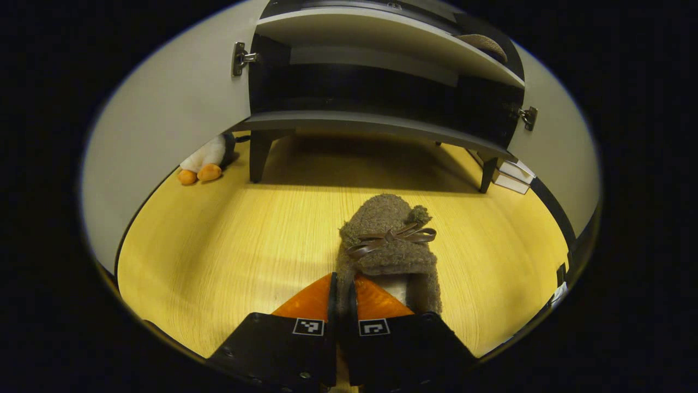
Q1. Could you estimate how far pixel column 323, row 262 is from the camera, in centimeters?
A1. about 19.0 cm

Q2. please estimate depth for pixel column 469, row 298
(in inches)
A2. about 5.9 in

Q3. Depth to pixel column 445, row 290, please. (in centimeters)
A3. about 16.3 cm

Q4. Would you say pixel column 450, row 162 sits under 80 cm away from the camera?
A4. yes

